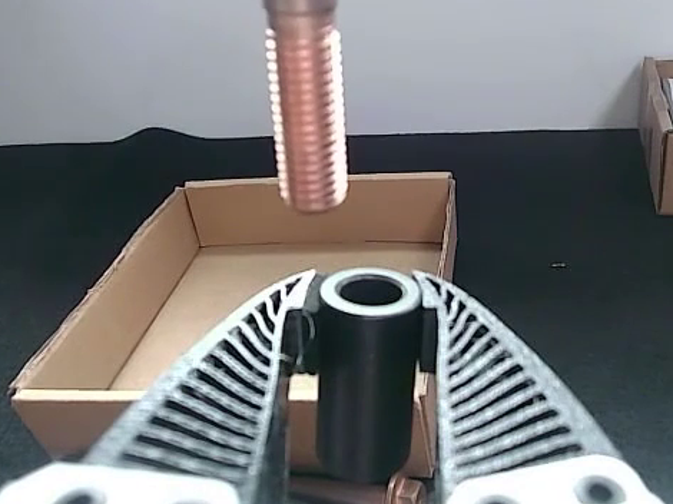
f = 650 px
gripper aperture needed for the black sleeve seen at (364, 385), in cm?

1.8 cm.

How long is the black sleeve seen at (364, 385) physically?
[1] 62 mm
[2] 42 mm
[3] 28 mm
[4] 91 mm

2

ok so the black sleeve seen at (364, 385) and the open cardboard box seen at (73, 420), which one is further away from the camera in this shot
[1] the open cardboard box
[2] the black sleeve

1

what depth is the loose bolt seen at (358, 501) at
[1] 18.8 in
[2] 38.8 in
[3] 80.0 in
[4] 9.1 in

4

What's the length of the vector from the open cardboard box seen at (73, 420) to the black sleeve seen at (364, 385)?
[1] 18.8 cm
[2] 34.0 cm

1

